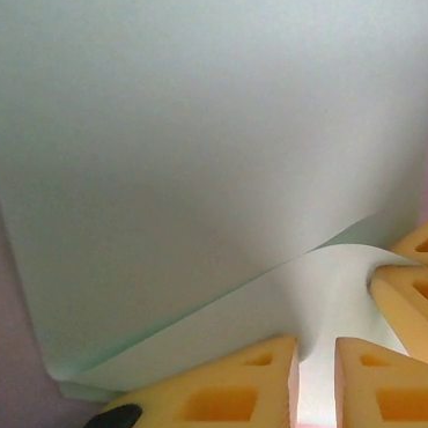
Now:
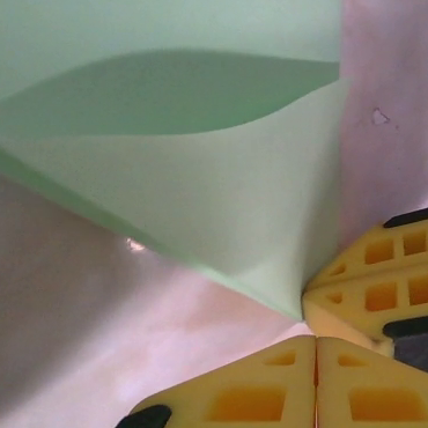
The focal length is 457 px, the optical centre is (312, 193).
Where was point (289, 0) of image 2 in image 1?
[384, 121]
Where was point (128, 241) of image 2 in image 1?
hidden
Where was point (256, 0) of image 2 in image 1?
[354, 132]
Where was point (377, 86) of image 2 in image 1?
out of view
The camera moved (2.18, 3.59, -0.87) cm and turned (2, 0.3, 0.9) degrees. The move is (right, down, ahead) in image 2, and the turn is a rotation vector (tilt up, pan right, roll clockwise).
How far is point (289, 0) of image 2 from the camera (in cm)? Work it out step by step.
Same point in image 1: (384, 121)
Lens distortion: small
Without the rotation = (384, 121) rotated by (-2, -0.3, -0.9) degrees = (380, 136)
Disparity in y = 136 - 0 = 136 px
Pixels from centre = 136 - 193 = -57 px
Depth = (focal length * move down - pixels from centre * move ahead) / disparity = (457 * 3.59 - (-57) * (-0.87)) / 136 = (1640.63 - 49.59) / 136 = 1591.04 / 136 = 11.7 cm
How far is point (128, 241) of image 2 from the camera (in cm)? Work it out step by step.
Same point in image 1: hidden, so can't triangulate
Depth ≈ 9.6 cm
